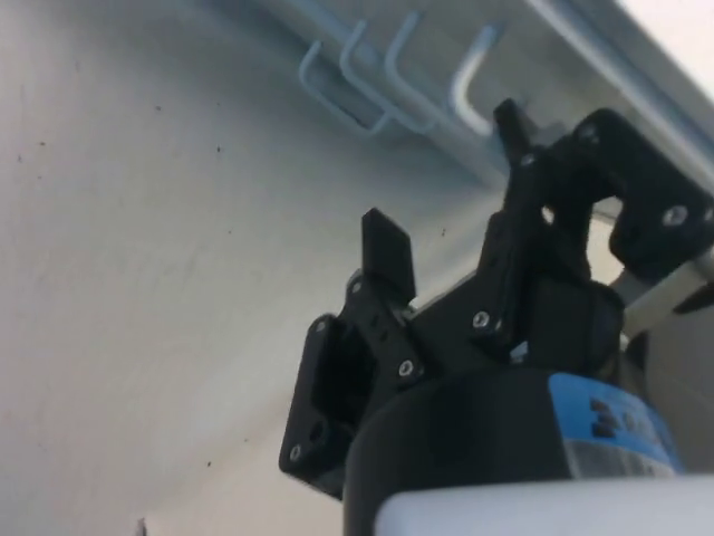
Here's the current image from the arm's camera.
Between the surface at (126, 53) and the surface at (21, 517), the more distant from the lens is the surface at (21, 517).
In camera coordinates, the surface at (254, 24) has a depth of 18.3 in.
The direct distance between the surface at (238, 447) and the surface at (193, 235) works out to 7.1 in.
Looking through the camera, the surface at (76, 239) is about 18.6 in away.
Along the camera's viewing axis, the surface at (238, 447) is 21.8 in out.
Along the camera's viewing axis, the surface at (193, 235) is 19.4 in out.
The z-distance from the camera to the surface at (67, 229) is 18.4 in.
